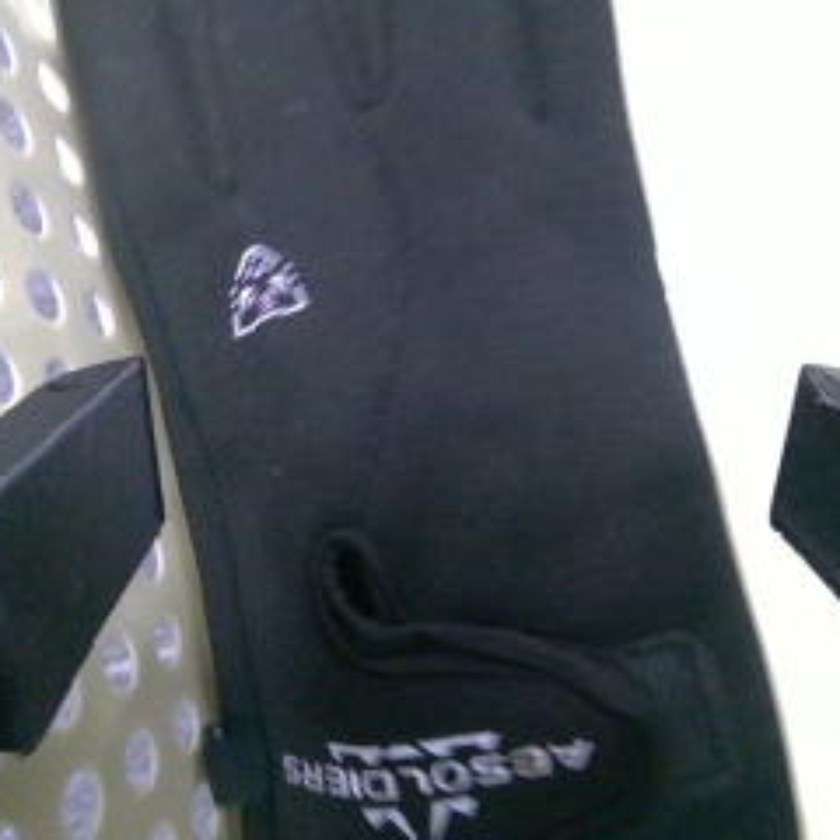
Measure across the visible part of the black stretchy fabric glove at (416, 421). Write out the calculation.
True span ≈ 8.4 cm
Edge pixels: (179, 468), (680, 369)
Span in the image = √((680 − 179)² + (468 − 369)²) = 511 px
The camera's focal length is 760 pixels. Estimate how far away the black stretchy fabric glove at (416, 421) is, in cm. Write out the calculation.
Depth = focal length × true span ÷ span in the image = 760 × 8.4 ÷ 511 = 12.5 cm
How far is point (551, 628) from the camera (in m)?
0.119
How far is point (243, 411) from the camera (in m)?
0.125
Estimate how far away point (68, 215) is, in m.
0.135
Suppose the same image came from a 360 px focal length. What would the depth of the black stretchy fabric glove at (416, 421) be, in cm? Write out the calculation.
Depth = focal length × true span ÷ span in the image = 360 × 8.4 ÷ 511 = 5.9 cm
